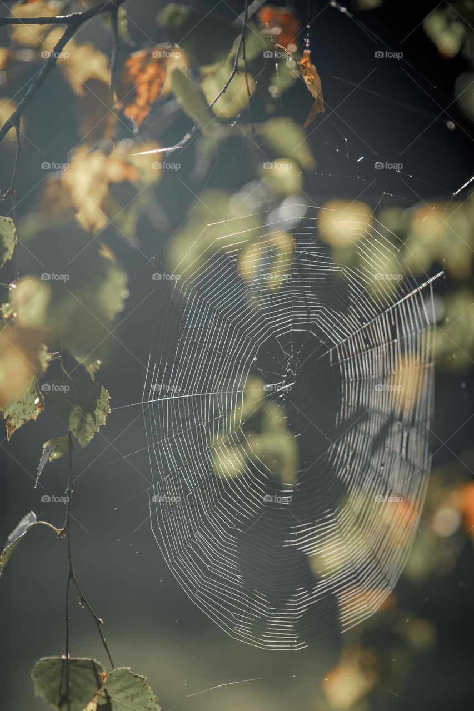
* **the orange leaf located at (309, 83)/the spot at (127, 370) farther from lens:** spot at (127, 370)
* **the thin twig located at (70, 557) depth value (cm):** 31
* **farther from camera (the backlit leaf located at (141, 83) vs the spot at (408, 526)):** spot at (408, 526)
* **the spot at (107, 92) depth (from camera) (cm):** 34
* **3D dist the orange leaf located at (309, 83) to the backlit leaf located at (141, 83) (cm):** 10
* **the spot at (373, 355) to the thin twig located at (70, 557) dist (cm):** 26
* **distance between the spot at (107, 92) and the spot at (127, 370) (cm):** 17
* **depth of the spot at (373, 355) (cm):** 44
